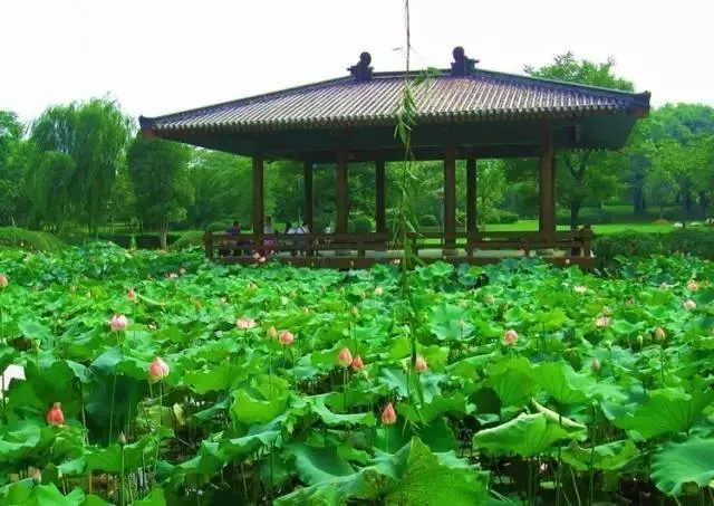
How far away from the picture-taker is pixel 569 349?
3461 millimetres

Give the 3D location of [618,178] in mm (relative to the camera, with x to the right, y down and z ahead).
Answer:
(8530, -2437, 26703)

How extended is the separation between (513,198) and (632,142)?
73.2 ft

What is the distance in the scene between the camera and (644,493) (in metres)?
2.39

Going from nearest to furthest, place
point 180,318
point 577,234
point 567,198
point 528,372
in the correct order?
point 528,372, point 180,318, point 577,234, point 567,198

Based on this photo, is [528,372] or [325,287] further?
[325,287]

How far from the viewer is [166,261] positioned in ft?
45.1

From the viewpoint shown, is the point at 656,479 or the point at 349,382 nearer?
the point at 656,479

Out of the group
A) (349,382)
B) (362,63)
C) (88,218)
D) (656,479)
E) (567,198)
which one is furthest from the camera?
(88,218)

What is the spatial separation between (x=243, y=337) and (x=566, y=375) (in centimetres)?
197

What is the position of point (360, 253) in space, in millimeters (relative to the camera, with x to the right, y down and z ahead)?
(62, 0, 13094)

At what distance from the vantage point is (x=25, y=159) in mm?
44406

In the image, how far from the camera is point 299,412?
6.68 feet

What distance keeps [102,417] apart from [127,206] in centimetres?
3612

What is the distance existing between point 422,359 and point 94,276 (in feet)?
32.5

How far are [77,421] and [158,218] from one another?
3362cm

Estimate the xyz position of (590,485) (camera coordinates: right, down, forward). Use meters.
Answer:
(0.59, 0.58, 2.06)

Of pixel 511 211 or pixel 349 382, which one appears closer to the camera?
pixel 349 382

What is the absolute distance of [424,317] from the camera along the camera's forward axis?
4207 mm

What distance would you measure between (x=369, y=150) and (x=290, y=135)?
1538 mm

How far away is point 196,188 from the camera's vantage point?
40312 mm

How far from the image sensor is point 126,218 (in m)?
42.0

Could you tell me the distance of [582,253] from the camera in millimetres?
12516
